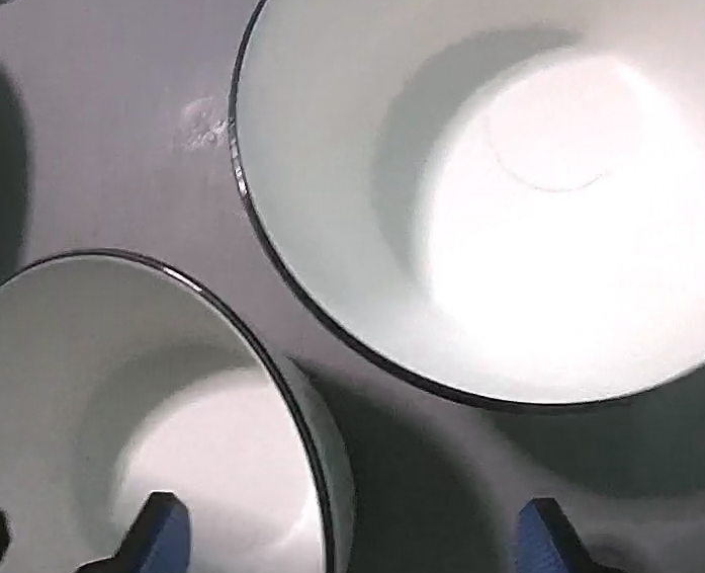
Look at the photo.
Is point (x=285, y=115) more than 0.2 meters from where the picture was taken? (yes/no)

No.

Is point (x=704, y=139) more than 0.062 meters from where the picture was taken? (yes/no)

Yes.

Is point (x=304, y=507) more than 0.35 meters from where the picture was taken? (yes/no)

No.

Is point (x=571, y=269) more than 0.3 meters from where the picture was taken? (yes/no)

No.

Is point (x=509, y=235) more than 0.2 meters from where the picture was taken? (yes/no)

No.

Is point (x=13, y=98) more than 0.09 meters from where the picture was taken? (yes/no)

Yes.

